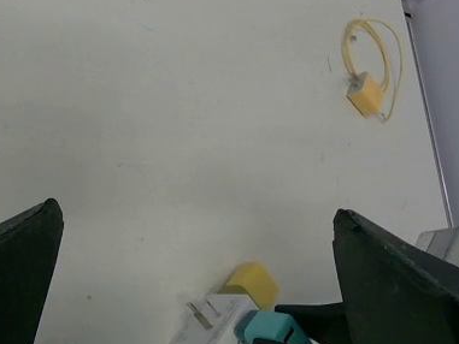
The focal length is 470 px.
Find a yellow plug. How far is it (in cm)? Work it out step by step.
Pixel: (365, 92)
Edge pixels: (353, 80), (380, 110)
Span in the image = sqrt((380 - 353)**2 + (110 - 80)**2) = 40 px
Real span ~ 5.3 cm
Depth = focal length * real span / span in the image = 470 * 5.3 / 40 = 62.3 cm
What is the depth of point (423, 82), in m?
0.805
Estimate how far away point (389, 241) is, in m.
0.113
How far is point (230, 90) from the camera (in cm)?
50.3
